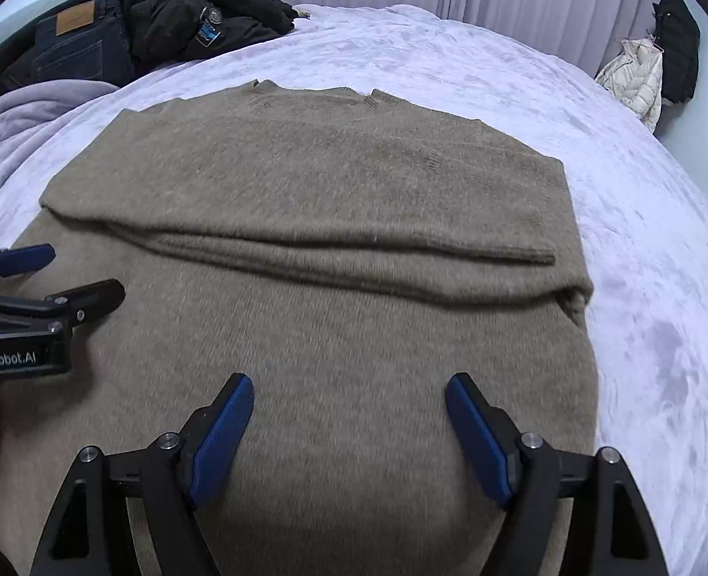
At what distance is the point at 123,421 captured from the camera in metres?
0.089

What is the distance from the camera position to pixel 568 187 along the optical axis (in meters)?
0.188

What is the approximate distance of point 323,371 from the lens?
0.111 meters

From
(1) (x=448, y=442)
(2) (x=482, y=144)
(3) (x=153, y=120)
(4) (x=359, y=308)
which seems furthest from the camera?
(3) (x=153, y=120)

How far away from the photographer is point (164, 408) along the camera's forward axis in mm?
95

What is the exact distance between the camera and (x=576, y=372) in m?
0.105

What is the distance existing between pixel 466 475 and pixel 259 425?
0.250ft

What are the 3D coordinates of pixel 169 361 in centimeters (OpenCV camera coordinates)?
(-7.6, 3.0, 10.7)

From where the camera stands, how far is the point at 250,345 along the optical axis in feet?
0.379

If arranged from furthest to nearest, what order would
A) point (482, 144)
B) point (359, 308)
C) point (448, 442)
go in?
1. point (482, 144)
2. point (359, 308)
3. point (448, 442)

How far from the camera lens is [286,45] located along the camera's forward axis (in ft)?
1.463

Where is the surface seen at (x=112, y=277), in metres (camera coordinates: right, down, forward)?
(-0.134, -0.007, 0.130)

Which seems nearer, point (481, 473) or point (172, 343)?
point (481, 473)

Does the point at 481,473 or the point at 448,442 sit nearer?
the point at 481,473

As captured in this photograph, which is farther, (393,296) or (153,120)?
(153,120)

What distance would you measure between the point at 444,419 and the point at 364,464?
33 millimetres

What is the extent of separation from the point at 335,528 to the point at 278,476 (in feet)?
0.089

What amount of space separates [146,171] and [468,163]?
23.3 cm

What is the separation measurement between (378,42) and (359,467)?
61.2cm

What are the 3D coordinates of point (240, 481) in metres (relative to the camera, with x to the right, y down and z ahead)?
(-0.039, 0.067, 0.085)

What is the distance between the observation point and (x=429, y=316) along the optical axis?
0.127 metres

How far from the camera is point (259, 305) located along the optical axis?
5.00 inches

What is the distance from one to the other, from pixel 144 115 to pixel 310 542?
382 mm
